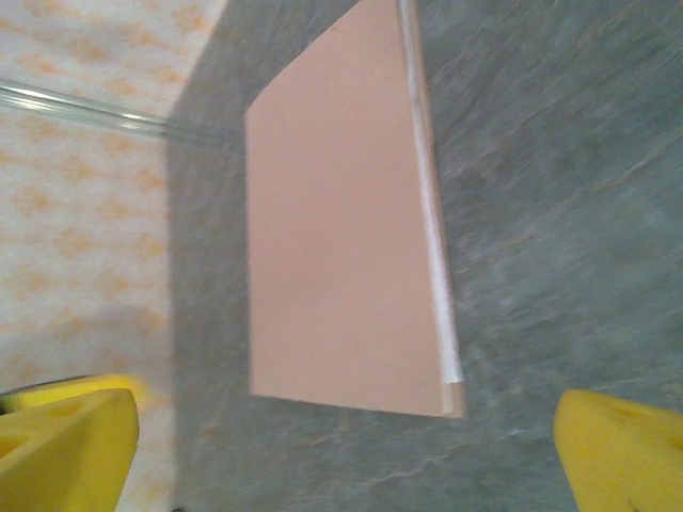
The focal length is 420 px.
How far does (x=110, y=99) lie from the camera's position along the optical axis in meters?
0.78

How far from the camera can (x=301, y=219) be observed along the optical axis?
1.303ft

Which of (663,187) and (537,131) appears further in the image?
(537,131)

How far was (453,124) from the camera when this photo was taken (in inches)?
10.17

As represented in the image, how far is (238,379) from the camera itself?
19.64 inches

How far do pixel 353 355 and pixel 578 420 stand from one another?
244 millimetres

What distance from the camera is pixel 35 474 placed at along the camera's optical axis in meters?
0.07

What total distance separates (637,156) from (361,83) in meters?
0.21

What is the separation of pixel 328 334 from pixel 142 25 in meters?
0.59

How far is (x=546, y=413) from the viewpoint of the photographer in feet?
0.66

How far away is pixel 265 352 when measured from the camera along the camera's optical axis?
17.39 inches

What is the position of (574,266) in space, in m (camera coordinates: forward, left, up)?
(0.196, -0.108, -0.006)

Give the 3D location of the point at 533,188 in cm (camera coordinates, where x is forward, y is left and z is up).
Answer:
(21.5, -9.7, 3.3)

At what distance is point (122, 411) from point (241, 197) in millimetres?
453

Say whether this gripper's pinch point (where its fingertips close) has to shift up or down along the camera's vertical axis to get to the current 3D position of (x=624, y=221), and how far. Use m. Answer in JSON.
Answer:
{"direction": "up", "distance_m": 0.049}

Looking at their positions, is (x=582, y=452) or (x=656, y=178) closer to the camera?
(x=582, y=452)

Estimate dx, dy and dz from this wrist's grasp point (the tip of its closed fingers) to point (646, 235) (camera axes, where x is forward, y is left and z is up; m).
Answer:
(0.080, -0.125, 0.042)

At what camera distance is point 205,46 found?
681 mm

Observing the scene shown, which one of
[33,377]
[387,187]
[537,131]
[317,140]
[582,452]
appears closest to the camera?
[582,452]

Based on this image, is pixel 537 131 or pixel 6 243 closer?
pixel 537 131

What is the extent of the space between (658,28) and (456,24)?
0.386ft

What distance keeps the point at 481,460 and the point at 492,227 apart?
0.13 metres

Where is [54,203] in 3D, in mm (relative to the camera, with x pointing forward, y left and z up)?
(725, 510, 87)

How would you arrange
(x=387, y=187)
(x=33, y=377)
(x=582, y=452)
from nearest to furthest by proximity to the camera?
(x=582, y=452), (x=387, y=187), (x=33, y=377)

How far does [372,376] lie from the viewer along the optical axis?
0.30m

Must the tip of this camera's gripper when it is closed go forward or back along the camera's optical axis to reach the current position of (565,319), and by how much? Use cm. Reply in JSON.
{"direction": "forward", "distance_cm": 10.4}

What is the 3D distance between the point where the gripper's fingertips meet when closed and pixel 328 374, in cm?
26.3
